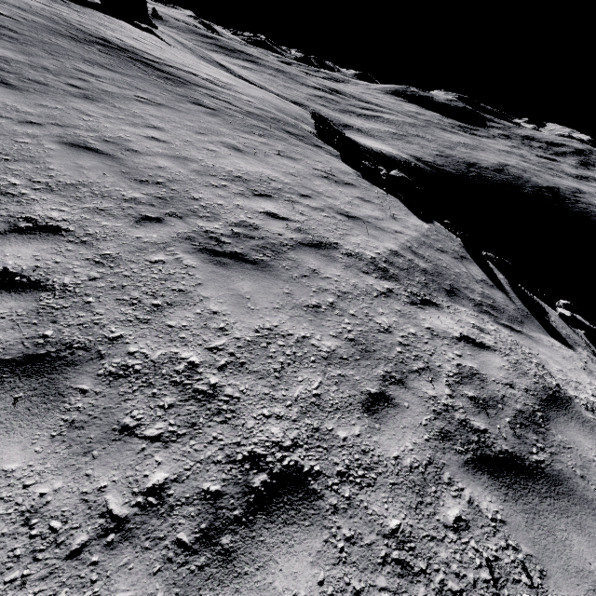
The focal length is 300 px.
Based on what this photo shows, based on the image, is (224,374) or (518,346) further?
(518,346)

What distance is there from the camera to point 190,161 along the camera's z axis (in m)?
6.92

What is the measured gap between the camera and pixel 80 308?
297cm

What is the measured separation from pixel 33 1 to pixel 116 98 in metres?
17.6

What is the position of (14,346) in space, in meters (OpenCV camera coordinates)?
(-2.38, 0.41, 2.50)

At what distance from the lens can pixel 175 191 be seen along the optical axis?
5.55m

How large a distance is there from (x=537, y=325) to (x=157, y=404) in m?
8.49

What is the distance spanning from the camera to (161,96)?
1110 cm

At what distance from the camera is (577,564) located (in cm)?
240

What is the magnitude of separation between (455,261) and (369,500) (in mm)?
7086

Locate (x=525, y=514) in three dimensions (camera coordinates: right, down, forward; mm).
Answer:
(1989, 1892, 2604)

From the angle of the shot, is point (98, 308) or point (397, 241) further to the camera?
point (397, 241)

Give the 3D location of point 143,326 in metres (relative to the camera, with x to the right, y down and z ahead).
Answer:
(-1.56, 0.29, 3.02)

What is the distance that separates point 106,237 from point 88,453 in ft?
9.46

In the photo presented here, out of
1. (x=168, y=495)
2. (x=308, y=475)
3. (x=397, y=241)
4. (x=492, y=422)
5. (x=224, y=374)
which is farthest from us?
(x=397, y=241)

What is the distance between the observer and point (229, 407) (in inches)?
103

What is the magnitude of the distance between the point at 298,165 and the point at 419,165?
5995 cm

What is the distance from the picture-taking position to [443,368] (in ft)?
12.4

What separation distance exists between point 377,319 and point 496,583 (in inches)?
107

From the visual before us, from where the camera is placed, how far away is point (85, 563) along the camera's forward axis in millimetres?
1670

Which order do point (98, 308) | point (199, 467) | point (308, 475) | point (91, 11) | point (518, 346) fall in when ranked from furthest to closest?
point (91, 11)
point (518, 346)
point (98, 308)
point (308, 475)
point (199, 467)

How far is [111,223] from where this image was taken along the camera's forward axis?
4.21m

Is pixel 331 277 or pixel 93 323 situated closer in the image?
pixel 93 323
